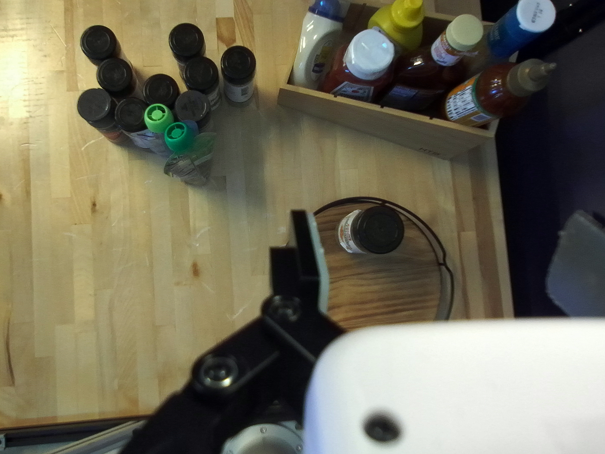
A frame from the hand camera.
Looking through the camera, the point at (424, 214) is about 67.5 centimetres away.
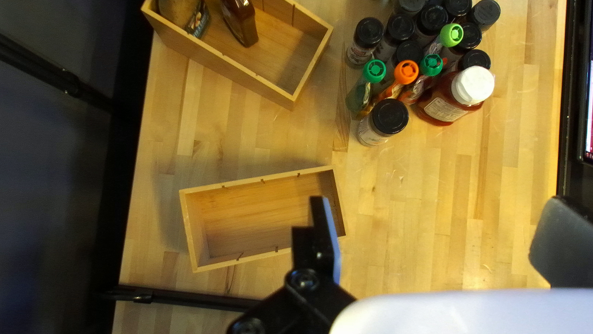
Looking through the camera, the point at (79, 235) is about 75.9 centimetres away.
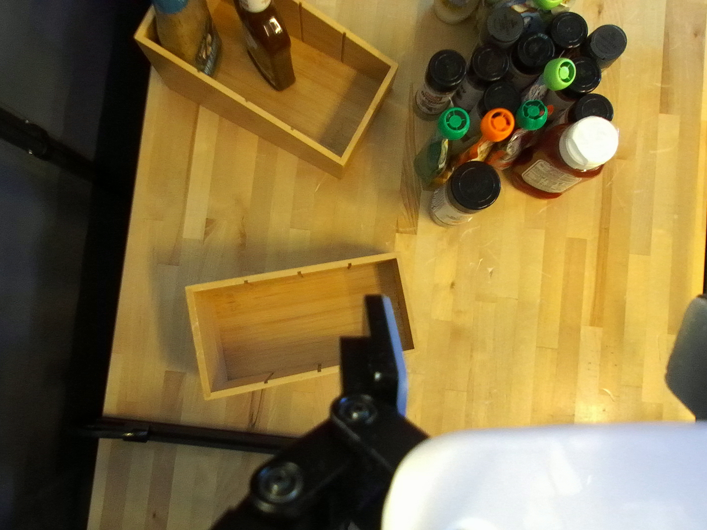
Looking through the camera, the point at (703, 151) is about 72.8 centimetres away.
